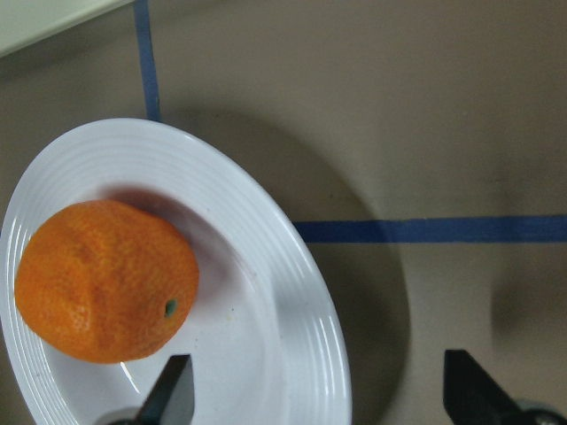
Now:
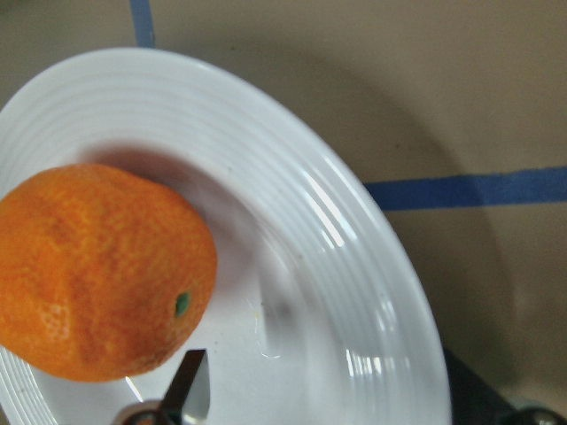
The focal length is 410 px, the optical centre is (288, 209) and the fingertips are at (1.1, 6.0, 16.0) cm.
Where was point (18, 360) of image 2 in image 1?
[40, 348]
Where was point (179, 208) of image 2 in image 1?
[170, 237]
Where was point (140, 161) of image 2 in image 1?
[144, 198]
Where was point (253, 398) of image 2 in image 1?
[224, 385]
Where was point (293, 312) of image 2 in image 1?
[255, 316]
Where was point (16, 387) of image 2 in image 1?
[33, 371]
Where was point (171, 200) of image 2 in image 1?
[165, 231]
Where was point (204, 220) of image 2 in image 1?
[190, 245]
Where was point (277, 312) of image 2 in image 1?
[243, 316]
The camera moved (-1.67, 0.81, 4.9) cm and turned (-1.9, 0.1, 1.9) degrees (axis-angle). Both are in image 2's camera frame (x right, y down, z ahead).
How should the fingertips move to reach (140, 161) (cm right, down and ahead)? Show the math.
Same point in image 1: (144, 198)
Lens distortion: small
Corrected for the turn = (144, 198) rotated by (1.9, -0.1, -1.9) degrees = (143, 189)
Shift in y = 189 - 161 = 28 px
Pixels from centre = 189 - 209 = -20 px
Depth = (focal length * move down - pixels from centre * move ahead) / shift = (410 * 0.81 - (-20) * 4.9) / 28 = (332.1 - (-98)) / 28 = 430.1 / 28 = 15.4 cm
Right of the camera = (x - centre x) * depth / focal length = (140 - 288) * 15.4 / 410 = -5.6 cm
Down from the camera = (y - centre y) * depth / focal length = (161 - 209) * 15.4 / 410 = -1.8 cm
From the fingertips = (right, down, depth) - fingertips = (-5.6, -1.8, 15.4) - (1.1, 6.0, 16.0) = (-6.7, -7.8, -0.6) cm
Between the fingers? no
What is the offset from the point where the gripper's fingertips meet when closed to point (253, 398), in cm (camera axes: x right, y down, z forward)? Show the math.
Same point in image 1: (224, 385)
Lens distortion: small
Corrected for the turn = (224, 385) rotated by (1.9, -0.1, -1.9) degrees = (230, 371)
Shift in y = 371 - 398 = -27 px
Pixels from centre = 371 - 209 = 162 px
Depth = (focal length * move down - pixels from centre * move ahead) / shift = (410 * 0.81 - 162 * 4.9) / (-27) = (332.1 - 793.8) / (-27) = -461.7 / (-27) = 17.1 cm
Right of the camera = (x - centre x) * depth / focal length = (253 - 288) * 17.1 / 410 = -1.5 cm
Down from the camera = (y - centre y) * depth / focal length = (398 - 209) * 17.1 / 410 = 7.9 cm
From the fingertips = (right, down, depth) - fingertips = (-1.5, 7.9, 17.1) - (1.1, 6.0, 16.0) = (-2.6, 1.9, 1.1) cm
Between the fingers? no
